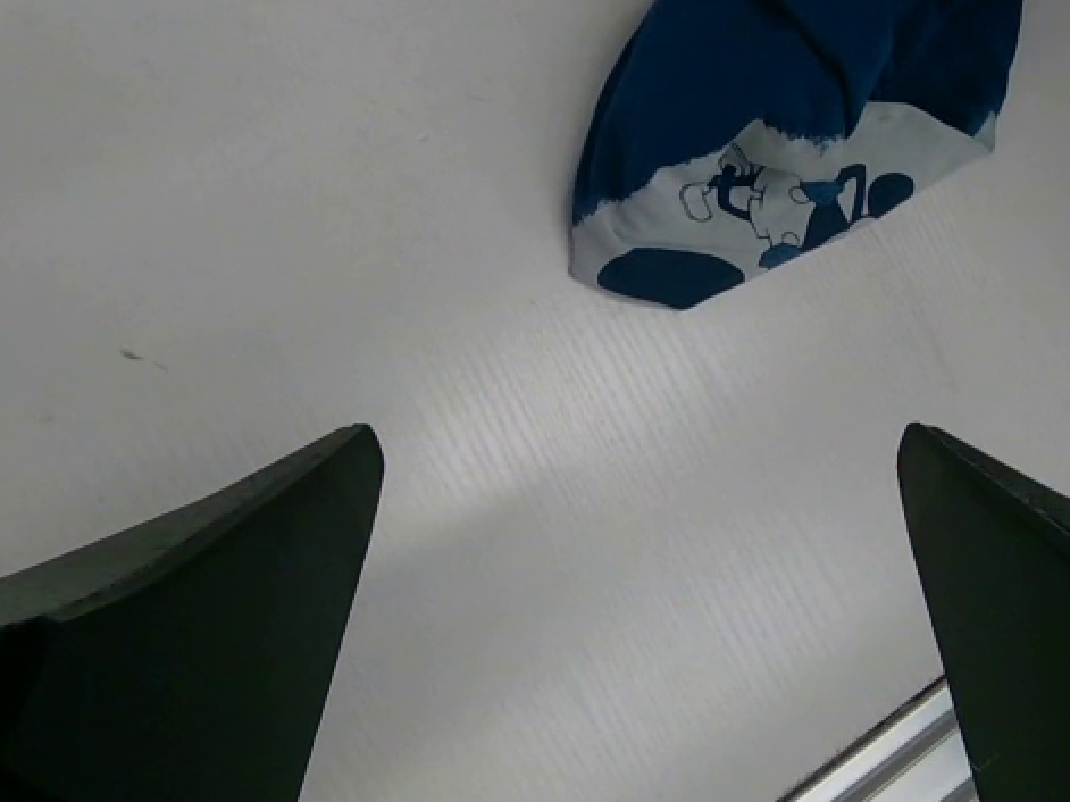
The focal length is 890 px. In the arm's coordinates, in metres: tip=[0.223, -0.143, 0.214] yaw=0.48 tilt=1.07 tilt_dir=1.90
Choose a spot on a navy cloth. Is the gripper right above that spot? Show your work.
Navy cloth: at (814, 69)
Spot straight below the gripper: (500, 473)
Error right in the image ≈ 0.104 m
Error up in the image ≈ 0.149 m
Image right, in the arm's axes = (cos(yaw), sin(yaw)) = (cos(0.48), sin(0.48)) = (0.887, 0.462)
Image up, in the arm's axes = (-sin(yaw), cos(yaw)) = (-0.462, 0.887)
Move = error right × image right + error up × image up = 0.104 × (0.887, 0.462) + 0.149 × (-0.462, 0.887) = (0.023, 0.180) m
Target = tip + move = (0.223, -0.143) + (0.023, 0.180) = (0.246, 0.037) m
Length of the move = √(0.023² + 0.180²) = 0.181 m
Lined up (within 0.02 m)? 0.181 ≥ 0.02, so no
